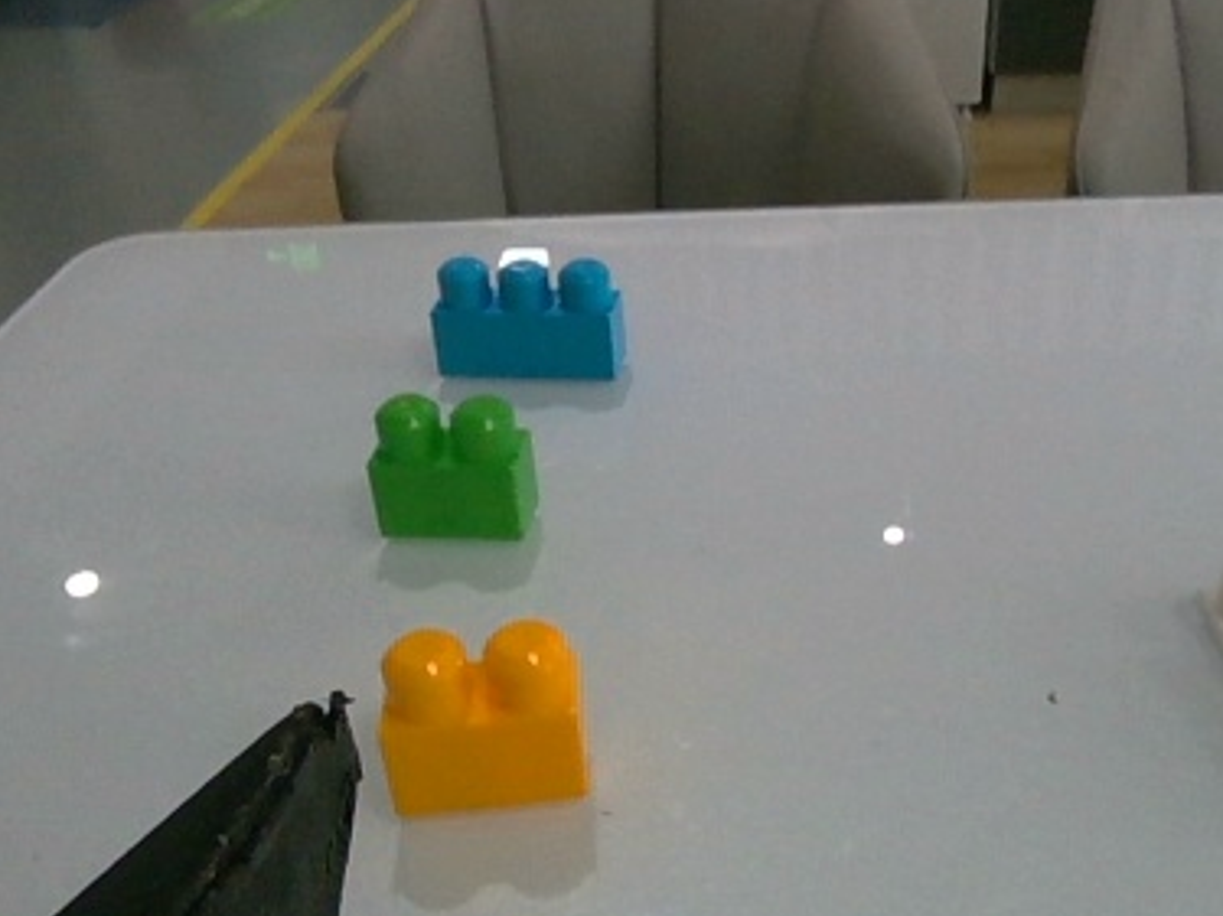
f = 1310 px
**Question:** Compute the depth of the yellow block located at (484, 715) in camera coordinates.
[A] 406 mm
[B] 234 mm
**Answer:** A

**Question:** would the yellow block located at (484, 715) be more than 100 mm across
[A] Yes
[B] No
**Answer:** B

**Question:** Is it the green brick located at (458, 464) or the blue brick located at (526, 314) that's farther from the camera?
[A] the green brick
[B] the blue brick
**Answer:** B

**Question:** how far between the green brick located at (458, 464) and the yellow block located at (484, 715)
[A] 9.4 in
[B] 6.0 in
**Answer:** B

